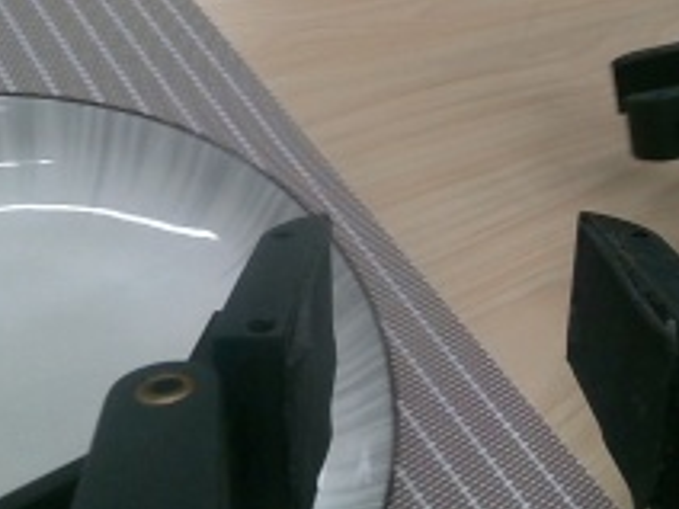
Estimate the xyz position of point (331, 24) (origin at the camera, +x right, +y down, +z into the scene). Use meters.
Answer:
(-0.003, -0.110, 0.325)

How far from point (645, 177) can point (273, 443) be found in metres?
0.282

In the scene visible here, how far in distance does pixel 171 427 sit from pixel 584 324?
0.056 m

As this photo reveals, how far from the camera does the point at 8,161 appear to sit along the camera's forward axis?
7.97 inches

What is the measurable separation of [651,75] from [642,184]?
0.056 metres

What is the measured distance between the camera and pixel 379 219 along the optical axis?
9.93 inches

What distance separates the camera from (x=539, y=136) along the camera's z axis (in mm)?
309

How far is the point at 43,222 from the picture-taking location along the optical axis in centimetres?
20.4

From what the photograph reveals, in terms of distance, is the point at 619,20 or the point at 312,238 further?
the point at 619,20

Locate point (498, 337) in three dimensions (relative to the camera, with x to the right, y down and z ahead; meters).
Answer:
(0.053, 0.028, 0.230)

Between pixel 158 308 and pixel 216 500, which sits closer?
pixel 216 500

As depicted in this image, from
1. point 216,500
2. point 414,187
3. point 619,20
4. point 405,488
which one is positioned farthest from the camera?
point 619,20

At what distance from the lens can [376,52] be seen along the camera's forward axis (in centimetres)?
31.9

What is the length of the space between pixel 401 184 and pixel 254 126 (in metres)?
0.061

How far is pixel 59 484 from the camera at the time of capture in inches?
2.69

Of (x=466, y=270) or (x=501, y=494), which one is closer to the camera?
(x=501, y=494)

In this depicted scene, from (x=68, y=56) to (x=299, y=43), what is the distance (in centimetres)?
9.7

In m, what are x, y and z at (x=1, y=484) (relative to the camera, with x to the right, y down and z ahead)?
(-0.079, 0.054, 0.169)

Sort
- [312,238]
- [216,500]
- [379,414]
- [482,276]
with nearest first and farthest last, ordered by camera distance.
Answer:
1. [216,500]
2. [312,238]
3. [379,414]
4. [482,276]

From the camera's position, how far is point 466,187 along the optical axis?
0.275 m

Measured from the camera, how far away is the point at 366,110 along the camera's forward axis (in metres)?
0.290

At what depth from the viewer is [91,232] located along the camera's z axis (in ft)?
0.680

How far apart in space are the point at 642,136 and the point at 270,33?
0.167 meters
